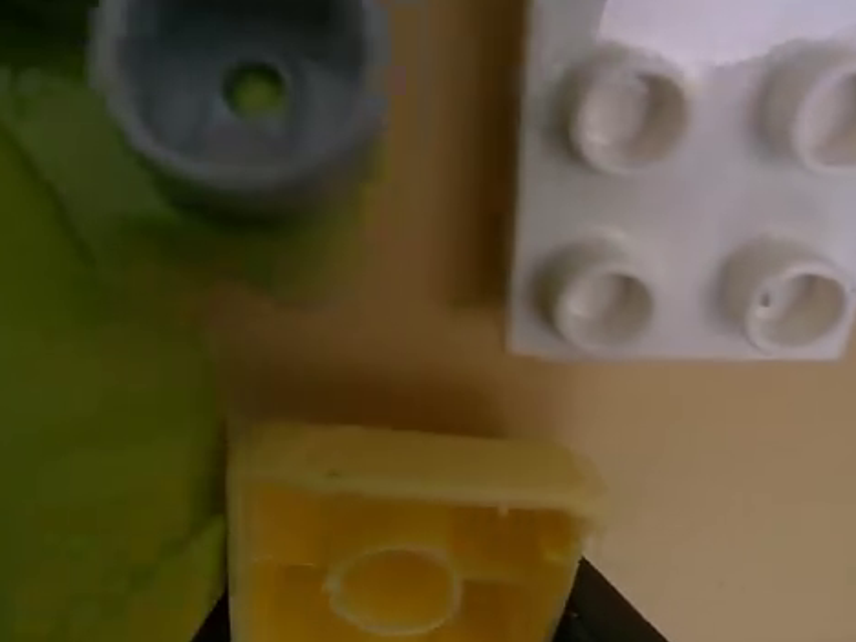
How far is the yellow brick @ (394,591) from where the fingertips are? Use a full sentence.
The gap between the jaw tips and the yellow brick @ (394,591) is about 1.1 in.
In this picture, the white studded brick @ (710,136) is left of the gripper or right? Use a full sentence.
With the gripper as reference, the white studded brick @ (710,136) sits to the right.
